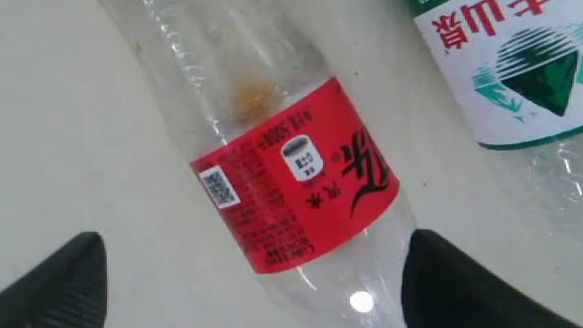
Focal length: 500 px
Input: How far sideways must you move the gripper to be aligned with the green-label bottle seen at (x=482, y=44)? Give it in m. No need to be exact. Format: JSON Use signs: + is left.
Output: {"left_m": -0.07}
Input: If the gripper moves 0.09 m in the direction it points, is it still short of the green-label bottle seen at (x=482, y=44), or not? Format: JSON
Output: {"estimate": false}
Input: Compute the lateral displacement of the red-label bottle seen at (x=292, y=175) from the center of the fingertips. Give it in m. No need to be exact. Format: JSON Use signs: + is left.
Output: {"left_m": -0.01}
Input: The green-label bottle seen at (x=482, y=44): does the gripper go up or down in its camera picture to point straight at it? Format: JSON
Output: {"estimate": "up"}
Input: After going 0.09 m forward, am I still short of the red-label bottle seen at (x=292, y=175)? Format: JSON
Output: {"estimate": false}
